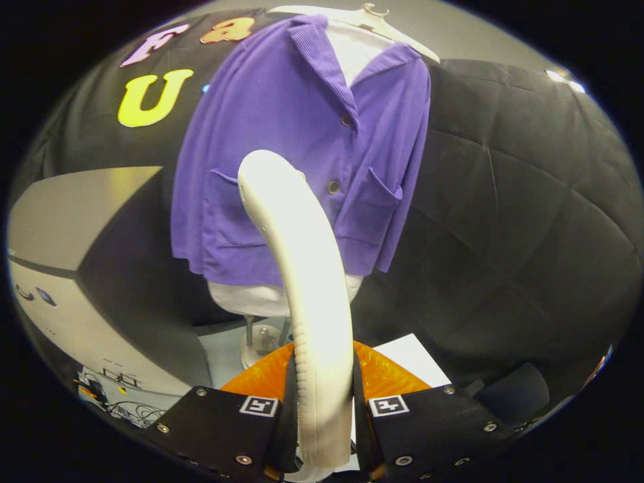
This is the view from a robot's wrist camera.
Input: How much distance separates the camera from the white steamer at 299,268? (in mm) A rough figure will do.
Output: 108
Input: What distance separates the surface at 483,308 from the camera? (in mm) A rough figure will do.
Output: 473
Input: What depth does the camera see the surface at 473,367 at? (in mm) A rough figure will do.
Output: 462
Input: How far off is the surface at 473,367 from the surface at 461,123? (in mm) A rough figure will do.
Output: 890
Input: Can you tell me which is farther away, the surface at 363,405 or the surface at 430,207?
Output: surface at 430,207
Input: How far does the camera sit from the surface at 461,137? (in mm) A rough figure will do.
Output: 496
